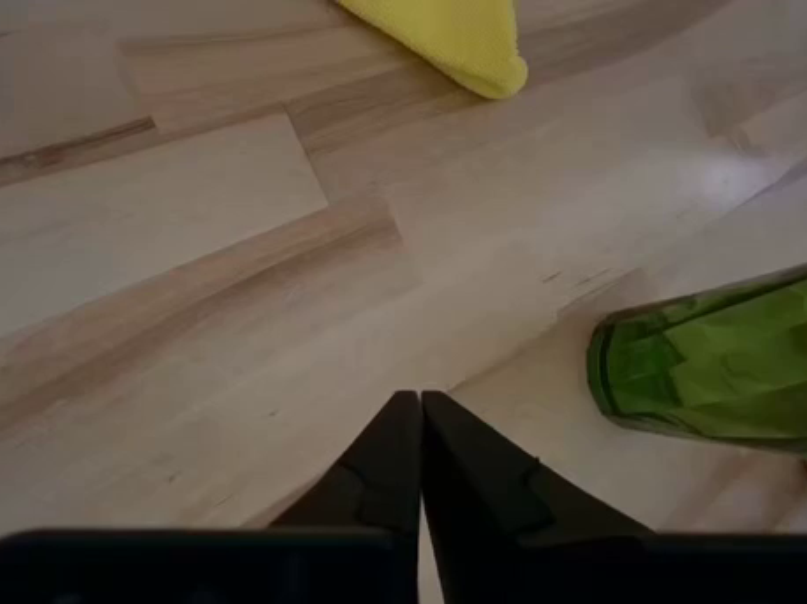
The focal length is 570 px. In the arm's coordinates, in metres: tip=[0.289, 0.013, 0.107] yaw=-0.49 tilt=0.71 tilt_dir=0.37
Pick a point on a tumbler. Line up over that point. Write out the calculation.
Tumbler: at (772, 360)
Where the gripper would land: (243, 422)
Error right in the picture ~ 0.166 m
Error up in the picture ~ 0.022 m
Picture right, in the arm's axes = (cos(yaw), sin(yaw)) = (cos(-0.49), sin(-0.49)) = (0.882, -0.471)
Picture up, in the arm's axes = (-sin(yaw), cos(yaw)) = (0.471, 0.882)
Move = error right * picture right + error up * picture up = 0.166 * (0.882, -0.471) + 0.022 * (0.471, 0.882) = (0.157, -0.059) m
Target = tip + move = (0.289, 0.013) + (0.157, -0.059) = (0.446, -0.046) m
Length of the move = sqrt(0.157**2 + (-0.059)**2) = 0.168 m
Lined up before moving (within 0.02 m)? 0.168 >= 0.02, so no
